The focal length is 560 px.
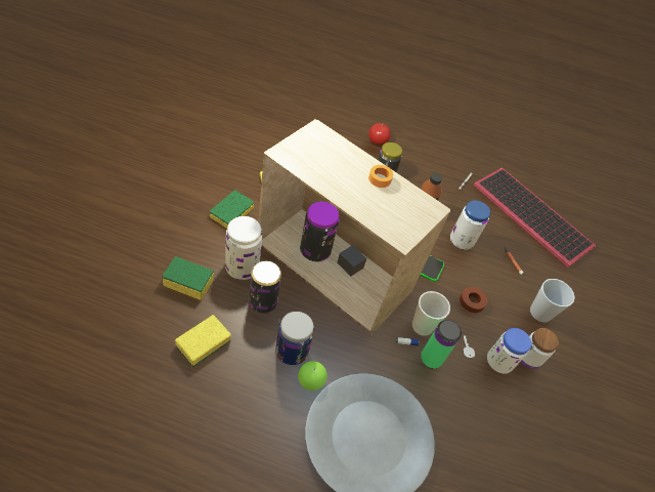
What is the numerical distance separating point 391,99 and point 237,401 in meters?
1.15

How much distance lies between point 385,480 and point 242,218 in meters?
0.63

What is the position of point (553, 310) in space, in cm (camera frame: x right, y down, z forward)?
(54.2, 15.4, 134.3)

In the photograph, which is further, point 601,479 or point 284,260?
point 284,260

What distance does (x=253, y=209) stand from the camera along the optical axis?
1.49 metres

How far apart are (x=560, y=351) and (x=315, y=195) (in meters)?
0.71

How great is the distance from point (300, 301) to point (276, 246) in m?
0.17

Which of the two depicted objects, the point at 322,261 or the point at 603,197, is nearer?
the point at 322,261

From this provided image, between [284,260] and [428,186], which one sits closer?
[284,260]

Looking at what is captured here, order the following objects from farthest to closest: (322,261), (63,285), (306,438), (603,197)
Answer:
(603,197), (322,261), (63,285), (306,438)

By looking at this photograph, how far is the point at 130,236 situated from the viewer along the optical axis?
1.38 m

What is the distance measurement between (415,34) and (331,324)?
135.1 cm

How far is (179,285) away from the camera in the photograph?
4.183ft

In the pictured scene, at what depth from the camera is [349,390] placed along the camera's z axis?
1.20 meters

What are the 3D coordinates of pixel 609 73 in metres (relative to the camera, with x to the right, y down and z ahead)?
(1.106, -0.677, 2.193)

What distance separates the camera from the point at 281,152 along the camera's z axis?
1192mm

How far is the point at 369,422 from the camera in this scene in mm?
1170

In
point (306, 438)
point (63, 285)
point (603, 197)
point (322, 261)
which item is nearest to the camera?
point (306, 438)

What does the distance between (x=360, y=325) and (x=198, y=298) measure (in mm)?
384

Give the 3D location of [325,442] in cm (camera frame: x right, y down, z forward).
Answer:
(-0.3, 39.5, 112.7)

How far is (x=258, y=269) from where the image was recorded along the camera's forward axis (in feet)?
4.02

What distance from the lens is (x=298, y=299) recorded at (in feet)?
4.38

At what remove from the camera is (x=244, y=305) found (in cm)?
130.3
